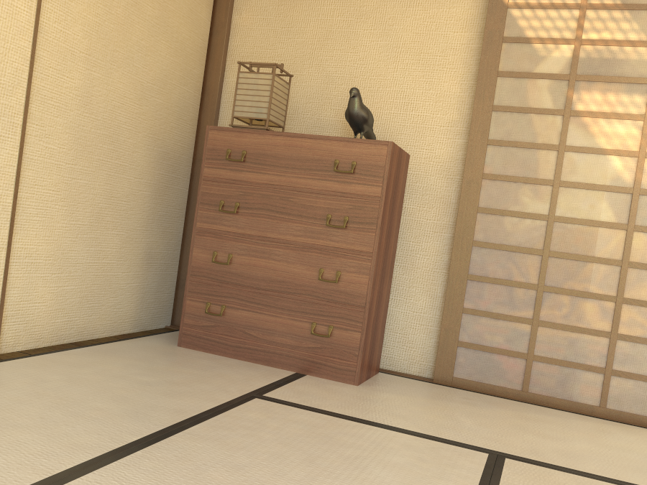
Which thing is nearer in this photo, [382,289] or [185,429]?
[185,429]

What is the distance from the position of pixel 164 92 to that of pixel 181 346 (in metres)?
1.44

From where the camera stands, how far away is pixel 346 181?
3125 millimetres

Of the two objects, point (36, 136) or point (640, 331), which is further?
point (640, 331)

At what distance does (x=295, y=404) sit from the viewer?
2.60 m

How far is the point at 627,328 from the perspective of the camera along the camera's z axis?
10.2 feet

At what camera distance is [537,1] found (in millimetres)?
3319

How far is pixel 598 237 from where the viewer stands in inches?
125

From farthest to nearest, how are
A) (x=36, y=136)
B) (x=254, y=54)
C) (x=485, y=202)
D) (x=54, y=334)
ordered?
(x=254, y=54) → (x=485, y=202) → (x=54, y=334) → (x=36, y=136)

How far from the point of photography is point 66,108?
2968mm

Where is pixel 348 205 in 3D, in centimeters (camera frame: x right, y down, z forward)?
(12, -18, 312)

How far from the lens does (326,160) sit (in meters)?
3.16

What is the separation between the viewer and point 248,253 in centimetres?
329

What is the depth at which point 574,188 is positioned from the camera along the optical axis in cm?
322

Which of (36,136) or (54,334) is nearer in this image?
(36,136)

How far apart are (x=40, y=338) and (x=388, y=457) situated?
1.81m

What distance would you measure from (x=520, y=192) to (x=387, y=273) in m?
0.81

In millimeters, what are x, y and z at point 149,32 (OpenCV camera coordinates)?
(-934, -1129, 3462)

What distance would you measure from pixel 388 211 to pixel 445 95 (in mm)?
857

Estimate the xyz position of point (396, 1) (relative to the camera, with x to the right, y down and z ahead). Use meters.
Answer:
(0.42, -1.38, 3.68)

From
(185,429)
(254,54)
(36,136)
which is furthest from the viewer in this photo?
(254,54)

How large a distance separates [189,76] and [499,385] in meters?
2.52

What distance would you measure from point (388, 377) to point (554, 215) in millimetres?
1200
